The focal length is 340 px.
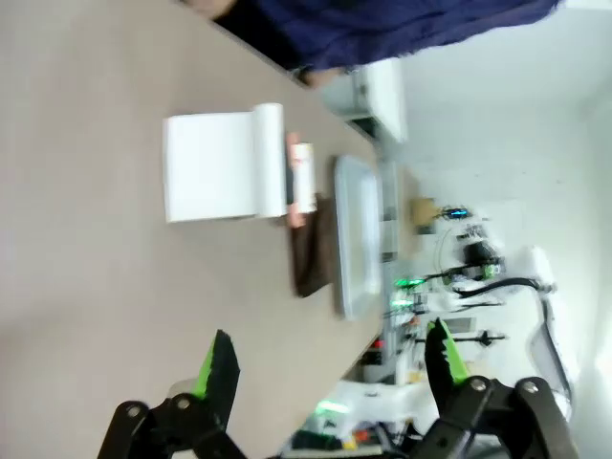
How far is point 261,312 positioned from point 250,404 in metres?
0.128

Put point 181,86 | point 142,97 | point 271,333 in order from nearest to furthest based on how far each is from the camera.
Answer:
point 142,97 < point 181,86 < point 271,333

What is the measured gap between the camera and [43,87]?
0.607ft

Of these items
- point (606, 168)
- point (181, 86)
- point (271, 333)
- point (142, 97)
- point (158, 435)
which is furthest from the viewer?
point (606, 168)

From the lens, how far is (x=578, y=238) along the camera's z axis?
298.0 cm

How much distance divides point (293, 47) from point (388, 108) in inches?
38.73

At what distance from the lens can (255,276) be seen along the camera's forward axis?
451 millimetres

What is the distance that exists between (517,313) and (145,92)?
153.87 inches

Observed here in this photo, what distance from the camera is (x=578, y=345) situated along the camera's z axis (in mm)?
2929

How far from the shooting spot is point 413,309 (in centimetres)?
218.6

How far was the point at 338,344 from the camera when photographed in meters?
0.728

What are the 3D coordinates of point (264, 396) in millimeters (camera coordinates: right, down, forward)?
(-68, 210, 454)

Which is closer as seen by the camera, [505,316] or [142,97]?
[142,97]

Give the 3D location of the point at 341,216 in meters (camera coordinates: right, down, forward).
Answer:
(0.062, -0.067, 0.736)

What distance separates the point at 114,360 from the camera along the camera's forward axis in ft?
0.811

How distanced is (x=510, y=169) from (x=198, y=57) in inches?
153.60

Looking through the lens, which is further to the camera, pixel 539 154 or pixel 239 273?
pixel 539 154

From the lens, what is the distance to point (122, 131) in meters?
0.262

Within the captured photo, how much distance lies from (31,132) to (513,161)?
410.9 centimetres

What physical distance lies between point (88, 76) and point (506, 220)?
402.9 cm

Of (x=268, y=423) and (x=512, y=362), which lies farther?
(x=512, y=362)

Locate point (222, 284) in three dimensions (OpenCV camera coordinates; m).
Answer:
(-0.104, 0.043, 0.388)

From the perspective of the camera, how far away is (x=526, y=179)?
129.65 inches
